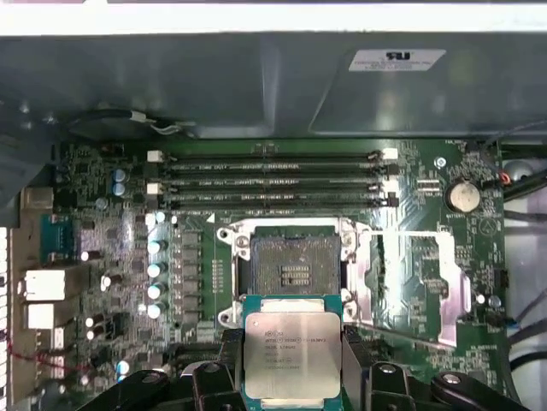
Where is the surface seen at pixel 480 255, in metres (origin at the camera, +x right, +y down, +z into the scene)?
(0.142, 0.032, 0.228)

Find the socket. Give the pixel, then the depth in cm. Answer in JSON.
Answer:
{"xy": [291, 265], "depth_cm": 22.4}

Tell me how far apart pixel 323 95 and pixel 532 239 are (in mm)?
203

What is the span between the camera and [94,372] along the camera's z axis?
21.9 cm

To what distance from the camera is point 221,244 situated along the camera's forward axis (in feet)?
0.74

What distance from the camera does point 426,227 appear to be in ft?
0.75

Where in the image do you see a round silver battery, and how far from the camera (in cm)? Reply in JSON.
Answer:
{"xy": [462, 195], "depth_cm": 22.3}

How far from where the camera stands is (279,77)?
5.25 inches

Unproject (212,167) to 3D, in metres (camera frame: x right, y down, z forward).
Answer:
(-0.039, -0.028, 0.225)

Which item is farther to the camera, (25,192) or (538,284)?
(538,284)

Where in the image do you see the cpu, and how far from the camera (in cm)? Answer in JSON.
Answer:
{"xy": [293, 353], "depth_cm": 14.9}

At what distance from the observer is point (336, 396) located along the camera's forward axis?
0.15 meters

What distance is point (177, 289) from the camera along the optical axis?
224mm

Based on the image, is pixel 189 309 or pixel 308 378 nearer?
pixel 308 378

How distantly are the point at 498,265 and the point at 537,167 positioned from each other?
0.08 meters

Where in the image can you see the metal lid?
(448,295)

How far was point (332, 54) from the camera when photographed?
113 millimetres

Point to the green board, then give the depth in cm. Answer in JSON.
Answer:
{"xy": [102, 171], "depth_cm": 22.6}

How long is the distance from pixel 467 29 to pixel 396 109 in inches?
3.78

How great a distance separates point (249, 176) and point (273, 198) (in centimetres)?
2.1

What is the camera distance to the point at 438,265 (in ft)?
0.75
